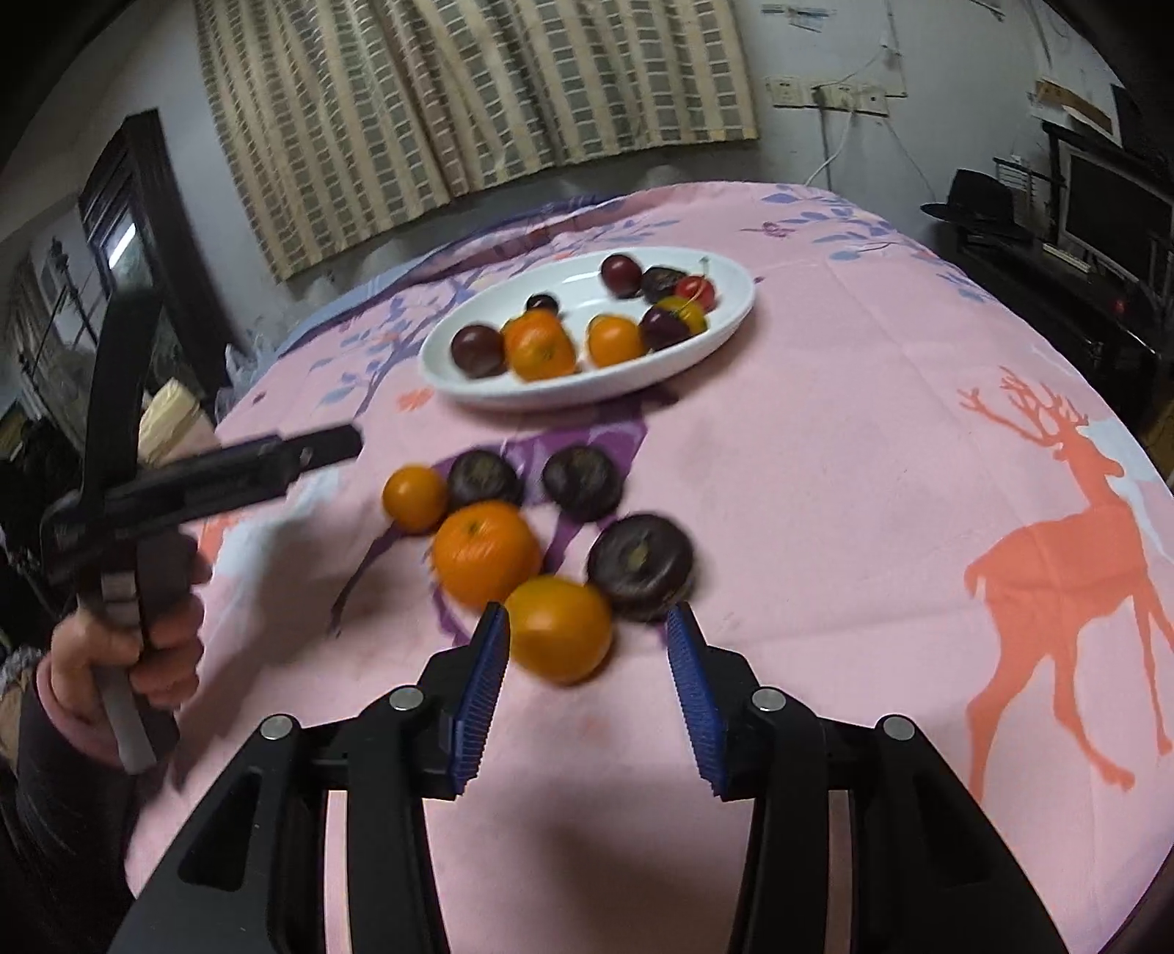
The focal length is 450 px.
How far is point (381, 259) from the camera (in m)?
1.111
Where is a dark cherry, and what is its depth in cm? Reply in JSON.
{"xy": [478, 349], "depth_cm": 29.6}
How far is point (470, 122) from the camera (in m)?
0.776
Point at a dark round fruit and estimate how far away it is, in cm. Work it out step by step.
Position in the image: (580, 478)
Edges: (552, 500), (614, 464)
Span in pixels = sqrt((614 - 552)^2 + (500 - 464)^2) = 72 px
Real span ≈ 3.3 cm
Distance from the camera = focal length * real span / span in pixels = 450 * 3.3 / 72 = 20.6 cm
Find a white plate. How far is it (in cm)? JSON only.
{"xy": [572, 279], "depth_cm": 40.3}
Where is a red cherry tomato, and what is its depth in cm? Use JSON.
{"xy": [698, 289], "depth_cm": 30.1}
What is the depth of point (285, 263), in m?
1.035
